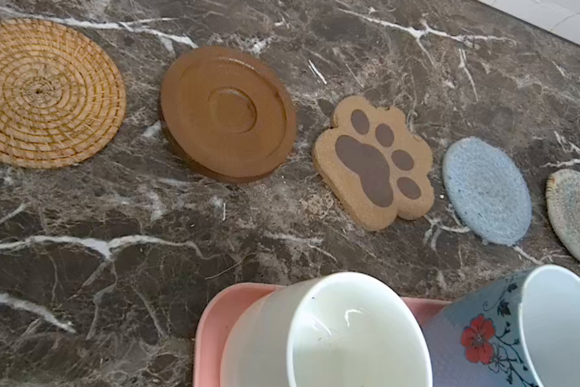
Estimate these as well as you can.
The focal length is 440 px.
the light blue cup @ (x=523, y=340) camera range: 22.7 cm
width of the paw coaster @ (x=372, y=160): 11.2 cm
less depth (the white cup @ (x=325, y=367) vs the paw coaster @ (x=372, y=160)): the white cup
